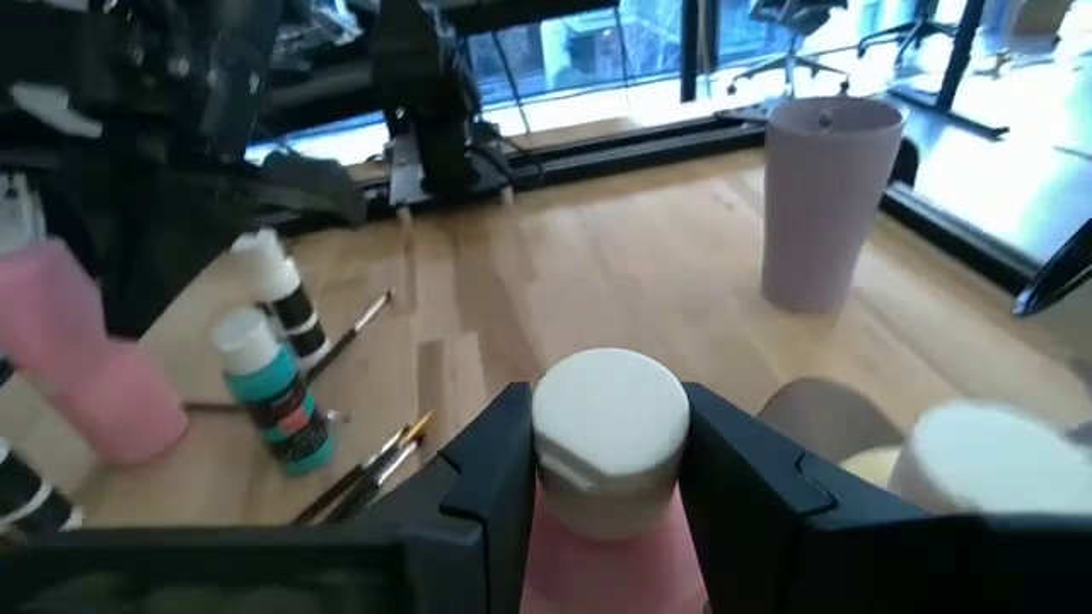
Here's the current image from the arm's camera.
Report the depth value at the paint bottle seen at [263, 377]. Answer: 0.281 meters
